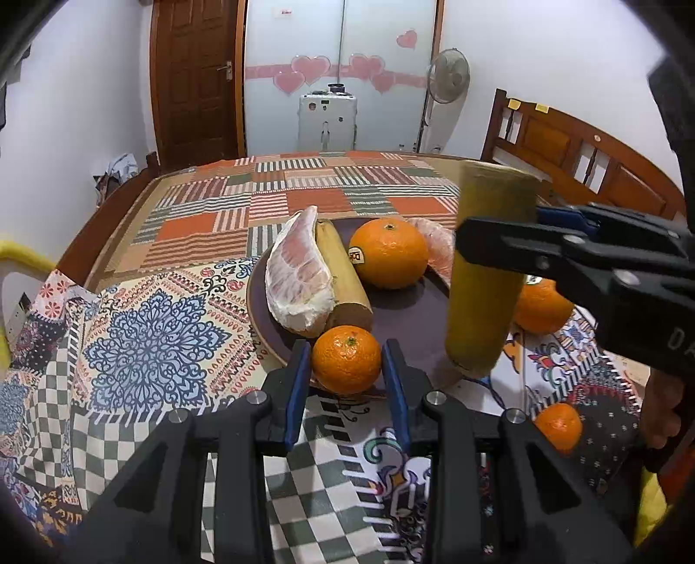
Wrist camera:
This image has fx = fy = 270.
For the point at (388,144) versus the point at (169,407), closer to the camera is the point at (169,407).
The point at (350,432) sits 13.6 centimeters from the camera.
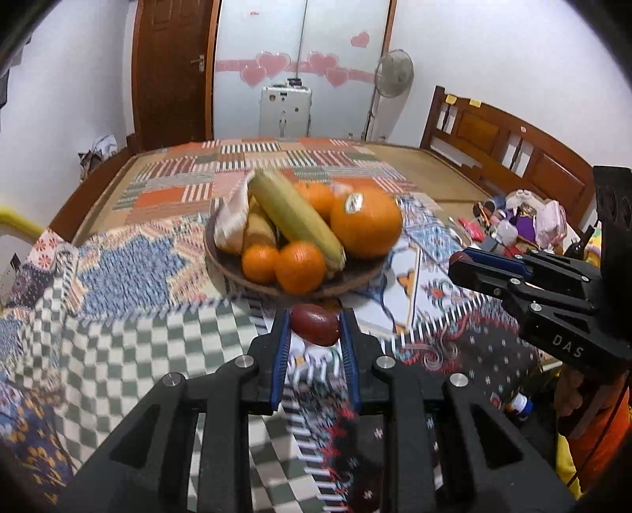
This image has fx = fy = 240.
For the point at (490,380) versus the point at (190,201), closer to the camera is the point at (490,380).
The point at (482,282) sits 12.4 centimeters from the camera.
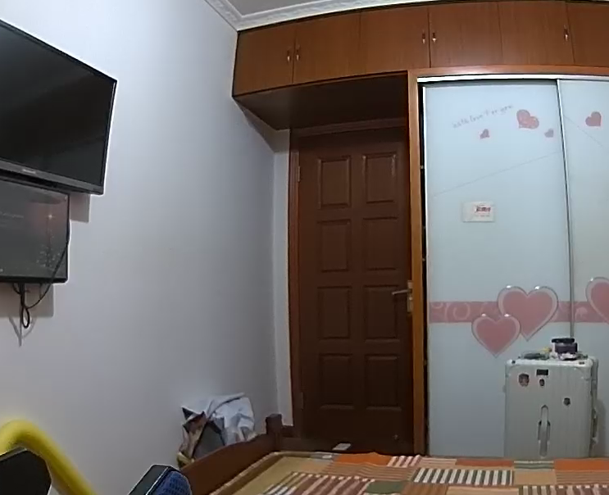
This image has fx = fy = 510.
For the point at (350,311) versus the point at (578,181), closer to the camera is the point at (578,181).
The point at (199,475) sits 119.6 centimeters from the camera.
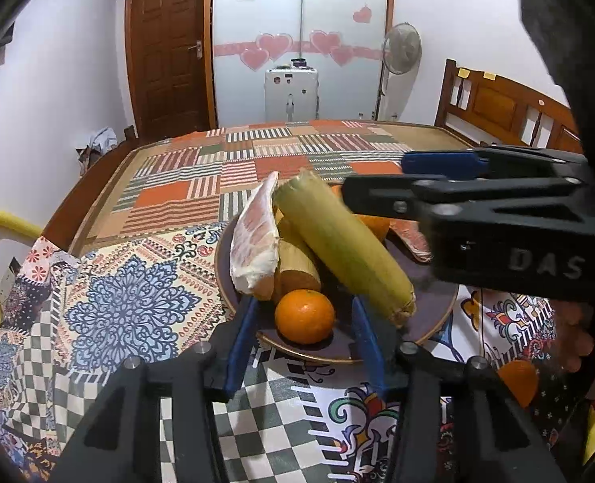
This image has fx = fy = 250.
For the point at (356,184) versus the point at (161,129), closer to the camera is the point at (356,184).
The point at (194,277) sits 19.8 centimeters from the camera.
